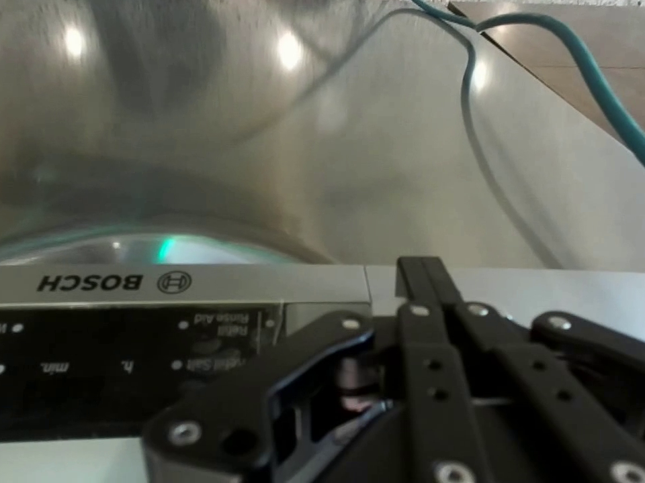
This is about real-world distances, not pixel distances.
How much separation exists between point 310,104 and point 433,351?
0.307 m

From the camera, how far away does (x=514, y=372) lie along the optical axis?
9.5 centimetres

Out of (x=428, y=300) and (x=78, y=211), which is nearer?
(x=428, y=300)

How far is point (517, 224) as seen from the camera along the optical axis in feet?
0.849

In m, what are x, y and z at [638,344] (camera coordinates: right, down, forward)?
(0.072, 0.023, 0.111)

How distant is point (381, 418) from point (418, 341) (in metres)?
0.024

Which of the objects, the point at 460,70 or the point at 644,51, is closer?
the point at 460,70

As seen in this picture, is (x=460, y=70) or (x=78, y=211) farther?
(x=460, y=70)

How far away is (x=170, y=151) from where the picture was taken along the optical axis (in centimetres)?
30.2

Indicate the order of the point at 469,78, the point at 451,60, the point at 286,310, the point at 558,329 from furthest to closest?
1. the point at 451,60
2. the point at 469,78
3. the point at 286,310
4. the point at 558,329

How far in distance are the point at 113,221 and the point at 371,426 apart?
0.190 metres

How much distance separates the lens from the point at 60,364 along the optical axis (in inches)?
5.94

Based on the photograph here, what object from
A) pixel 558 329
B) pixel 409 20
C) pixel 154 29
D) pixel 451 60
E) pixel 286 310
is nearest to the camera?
pixel 558 329

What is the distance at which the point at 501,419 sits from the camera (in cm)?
9.1

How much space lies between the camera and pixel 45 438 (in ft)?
0.443

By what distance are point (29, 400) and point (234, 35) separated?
1.544 ft

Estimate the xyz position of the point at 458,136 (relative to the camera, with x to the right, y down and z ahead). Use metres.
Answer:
(0.095, -0.074, 0.344)

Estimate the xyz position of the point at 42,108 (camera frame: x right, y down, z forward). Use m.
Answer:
(-0.192, -0.092, 0.341)

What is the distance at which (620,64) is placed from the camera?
51.2cm

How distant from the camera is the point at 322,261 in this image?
0.224 m

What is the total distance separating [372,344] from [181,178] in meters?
0.190

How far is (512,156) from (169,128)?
0.227m

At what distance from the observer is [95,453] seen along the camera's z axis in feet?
0.435
